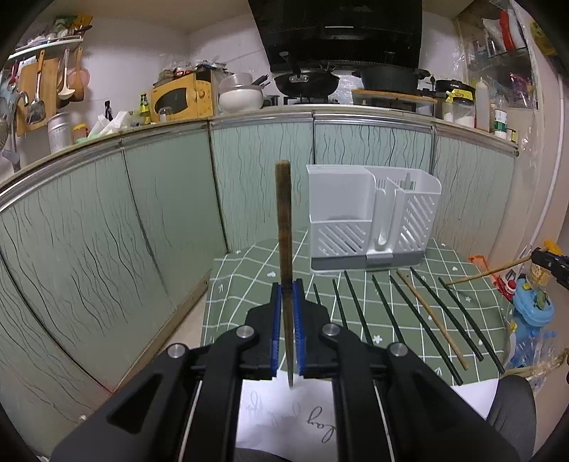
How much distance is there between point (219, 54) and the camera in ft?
3.584

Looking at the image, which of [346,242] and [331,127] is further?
[331,127]

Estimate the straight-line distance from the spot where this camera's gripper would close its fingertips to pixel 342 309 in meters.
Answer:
0.218

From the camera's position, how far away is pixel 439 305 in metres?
0.294

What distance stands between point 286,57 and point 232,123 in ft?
1.145

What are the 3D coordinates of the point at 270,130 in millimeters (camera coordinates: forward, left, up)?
(762, 56, 406)

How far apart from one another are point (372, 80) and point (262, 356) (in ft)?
3.588

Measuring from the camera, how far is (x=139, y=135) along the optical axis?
505 mm

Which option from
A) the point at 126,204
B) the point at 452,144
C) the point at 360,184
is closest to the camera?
the point at 360,184

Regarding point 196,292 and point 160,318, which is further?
point 196,292

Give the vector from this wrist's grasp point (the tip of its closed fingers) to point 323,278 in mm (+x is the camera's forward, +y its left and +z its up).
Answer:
(255, -70, -40)

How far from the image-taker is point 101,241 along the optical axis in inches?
17.25

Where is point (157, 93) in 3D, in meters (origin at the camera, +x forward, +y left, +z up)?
(0.930, 0.758, 0.851)

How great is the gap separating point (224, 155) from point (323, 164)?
421mm

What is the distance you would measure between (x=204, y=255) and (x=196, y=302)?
0.225 m

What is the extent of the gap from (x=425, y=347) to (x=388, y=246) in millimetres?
196

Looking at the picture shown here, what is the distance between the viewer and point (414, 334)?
0.846 ft

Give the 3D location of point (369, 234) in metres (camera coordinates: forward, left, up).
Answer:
(0.355, -0.144, 0.004)

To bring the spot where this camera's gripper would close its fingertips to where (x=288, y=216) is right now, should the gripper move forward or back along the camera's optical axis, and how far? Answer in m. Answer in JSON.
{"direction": "back", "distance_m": 0.032}

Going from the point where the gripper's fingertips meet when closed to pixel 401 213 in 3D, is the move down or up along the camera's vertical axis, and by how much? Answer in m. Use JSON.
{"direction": "up", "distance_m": 0.075}

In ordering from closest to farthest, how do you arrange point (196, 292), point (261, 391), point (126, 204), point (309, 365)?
point (309, 365)
point (261, 391)
point (126, 204)
point (196, 292)

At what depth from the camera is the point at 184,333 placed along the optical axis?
2.544 feet

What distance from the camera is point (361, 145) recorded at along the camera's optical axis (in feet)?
2.282

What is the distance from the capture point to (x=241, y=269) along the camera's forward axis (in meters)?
0.408

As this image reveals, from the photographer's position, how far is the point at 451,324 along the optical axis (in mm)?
256

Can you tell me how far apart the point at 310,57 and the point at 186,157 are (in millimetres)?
923

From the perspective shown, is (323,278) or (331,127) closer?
(323,278)
